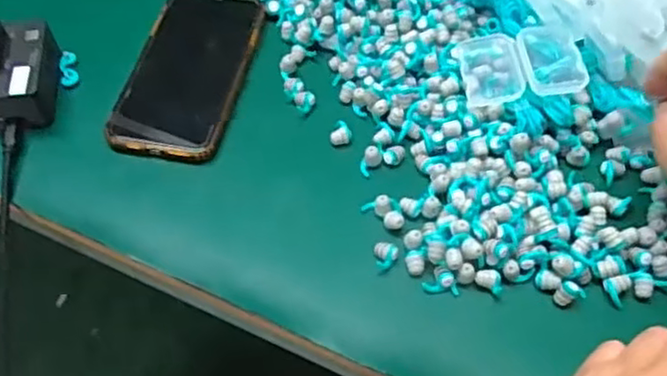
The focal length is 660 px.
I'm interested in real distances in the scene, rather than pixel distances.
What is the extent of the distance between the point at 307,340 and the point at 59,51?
11.82 inches

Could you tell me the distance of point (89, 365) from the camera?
3.658 ft

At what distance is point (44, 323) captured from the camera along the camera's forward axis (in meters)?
1.132

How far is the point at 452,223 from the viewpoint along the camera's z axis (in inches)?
15.67

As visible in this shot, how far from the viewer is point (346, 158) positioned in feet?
1.503

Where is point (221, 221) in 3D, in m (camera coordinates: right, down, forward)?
(-0.074, 0.024, 0.429)

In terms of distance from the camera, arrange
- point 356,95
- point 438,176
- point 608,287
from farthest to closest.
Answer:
point 356,95
point 438,176
point 608,287

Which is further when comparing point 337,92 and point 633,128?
point 337,92

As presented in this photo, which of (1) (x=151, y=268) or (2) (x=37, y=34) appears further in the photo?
(2) (x=37, y=34)

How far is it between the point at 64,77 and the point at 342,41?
0.207 meters

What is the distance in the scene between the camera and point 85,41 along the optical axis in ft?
1.762

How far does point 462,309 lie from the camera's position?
1.269 feet

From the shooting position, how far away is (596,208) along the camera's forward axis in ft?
1.363

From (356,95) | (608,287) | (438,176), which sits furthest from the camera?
(356,95)

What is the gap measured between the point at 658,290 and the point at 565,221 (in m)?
0.068

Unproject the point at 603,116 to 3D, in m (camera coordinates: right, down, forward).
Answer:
(0.179, -0.045, 0.455)

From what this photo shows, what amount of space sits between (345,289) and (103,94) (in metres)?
0.244

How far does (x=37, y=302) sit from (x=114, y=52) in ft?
2.557

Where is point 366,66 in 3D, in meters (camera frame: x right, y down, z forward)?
(0.023, -0.083, 0.485)

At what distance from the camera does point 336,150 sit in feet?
1.513

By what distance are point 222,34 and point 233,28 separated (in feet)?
0.035

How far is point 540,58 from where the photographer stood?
1.562 ft

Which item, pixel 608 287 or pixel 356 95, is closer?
pixel 608 287
